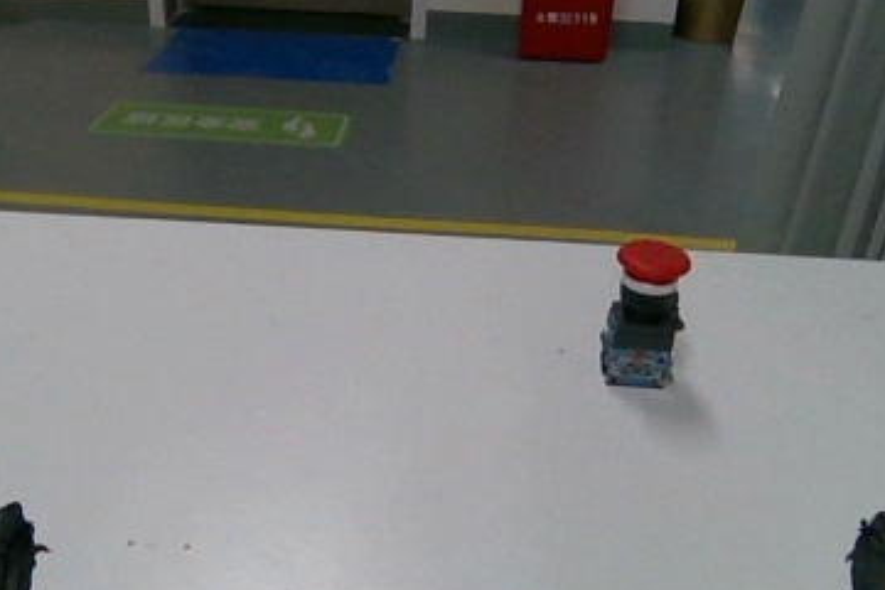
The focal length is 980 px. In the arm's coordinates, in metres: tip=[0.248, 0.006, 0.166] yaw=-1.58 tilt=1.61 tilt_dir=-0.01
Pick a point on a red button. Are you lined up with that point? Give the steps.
Red button: at (645, 310)
Going straight down, the gripper lands: below the image
Error right in the image ≈ 0.142 m
Error up in the image ≈ 0.375 m
Image right, in the arm's axes = (cos(yaw), sin(yaw)) = (cos(-1.58), sin(-1.58)) = (-0.009, -1.000)
Image up, in the arm's axes = (-sin(yaw), cos(yaw)) = (1.000, -0.009)
Move = error right × image right + error up × image up = 0.142 × (-0.009, -1.000) + 0.375 × (1.000, -0.009) = (0.374, -0.145) m
Goal = tip + move = (0.248, 0.006) + (0.374, -0.145) = (0.622, -0.139) m
Distance to move = √(0.374² + (-0.145)²) = 0.401 m
Lined up (within 0.02 m)? 0.401 ≥ 0.02, so no
